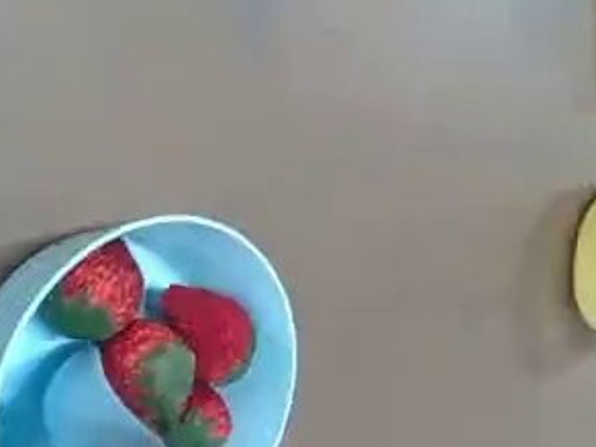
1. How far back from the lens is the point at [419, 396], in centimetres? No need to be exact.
42
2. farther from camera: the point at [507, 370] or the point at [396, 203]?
point at [507, 370]
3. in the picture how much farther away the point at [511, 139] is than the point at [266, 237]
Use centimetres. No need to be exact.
11
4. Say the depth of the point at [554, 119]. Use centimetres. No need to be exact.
47
